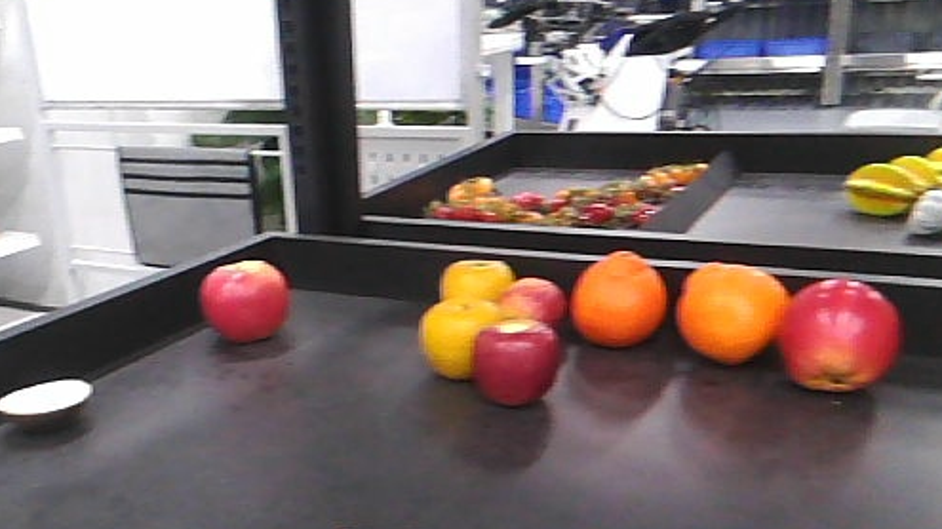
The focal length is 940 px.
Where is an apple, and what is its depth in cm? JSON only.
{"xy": [842, 332], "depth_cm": 79.3}
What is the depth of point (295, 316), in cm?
112.5
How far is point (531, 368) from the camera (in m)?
0.819
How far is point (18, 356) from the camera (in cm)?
90.8
